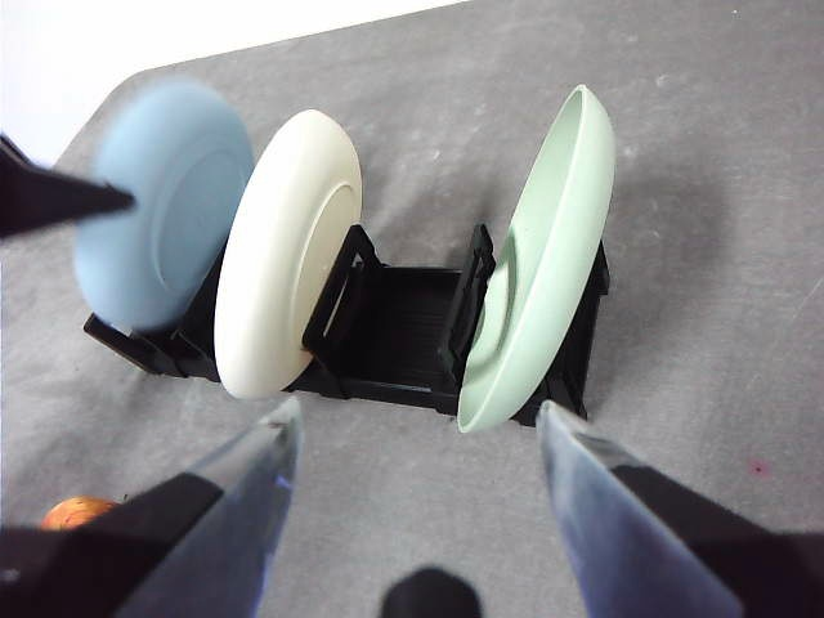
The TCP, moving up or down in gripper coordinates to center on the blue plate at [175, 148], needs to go 32 millimetres up.
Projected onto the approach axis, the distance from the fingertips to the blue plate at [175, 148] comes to 272 millimetres.
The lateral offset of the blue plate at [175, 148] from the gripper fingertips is 158 millimetres to the left.
